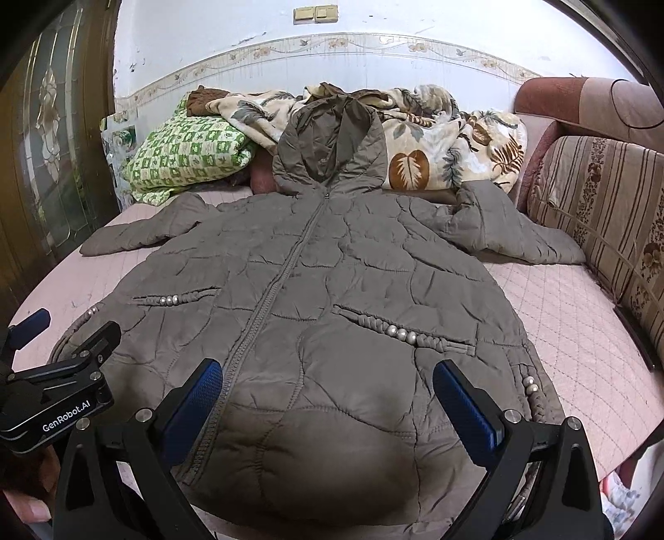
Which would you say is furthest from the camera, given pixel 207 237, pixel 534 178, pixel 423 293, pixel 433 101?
pixel 433 101

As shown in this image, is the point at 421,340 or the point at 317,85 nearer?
the point at 421,340

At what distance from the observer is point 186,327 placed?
0.221 m

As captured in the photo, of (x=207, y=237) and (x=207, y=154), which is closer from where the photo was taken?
(x=207, y=237)

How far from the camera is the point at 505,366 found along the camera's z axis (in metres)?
0.175

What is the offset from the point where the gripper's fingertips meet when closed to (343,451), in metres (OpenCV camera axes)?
(0.008, 0.062, 0.000)

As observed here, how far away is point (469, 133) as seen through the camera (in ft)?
1.901

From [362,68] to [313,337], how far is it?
3.200 feet

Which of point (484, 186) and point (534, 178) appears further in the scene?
point (534, 178)

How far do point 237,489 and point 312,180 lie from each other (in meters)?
0.612

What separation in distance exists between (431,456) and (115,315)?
34.4 cm

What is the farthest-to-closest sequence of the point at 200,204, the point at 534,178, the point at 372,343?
the point at 534,178
the point at 200,204
the point at 372,343

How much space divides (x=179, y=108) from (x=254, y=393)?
1123mm

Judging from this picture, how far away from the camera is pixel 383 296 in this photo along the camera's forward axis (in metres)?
0.258

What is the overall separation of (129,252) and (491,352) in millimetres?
638

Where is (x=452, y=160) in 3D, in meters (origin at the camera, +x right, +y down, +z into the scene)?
(0.320, -0.324, 0.548)

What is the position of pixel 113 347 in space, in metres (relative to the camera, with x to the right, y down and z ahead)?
(-0.151, 0.043, 0.128)

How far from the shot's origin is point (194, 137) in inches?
22.54

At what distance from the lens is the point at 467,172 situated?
54.9cm

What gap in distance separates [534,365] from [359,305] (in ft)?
0.604

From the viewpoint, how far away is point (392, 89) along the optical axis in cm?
64.6

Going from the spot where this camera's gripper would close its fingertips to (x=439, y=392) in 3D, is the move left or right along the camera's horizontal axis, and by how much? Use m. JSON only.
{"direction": "right", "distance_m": 0.047}

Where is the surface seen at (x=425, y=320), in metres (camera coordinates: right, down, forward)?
(0.091, 0.031, 0.224)

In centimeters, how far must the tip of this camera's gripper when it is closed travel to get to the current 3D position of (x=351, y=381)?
5.5

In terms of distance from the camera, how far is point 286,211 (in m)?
0.479

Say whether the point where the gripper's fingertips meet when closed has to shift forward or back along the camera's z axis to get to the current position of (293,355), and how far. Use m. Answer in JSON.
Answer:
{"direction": "forward", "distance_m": 0.063}

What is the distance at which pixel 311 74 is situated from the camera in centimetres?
71.1
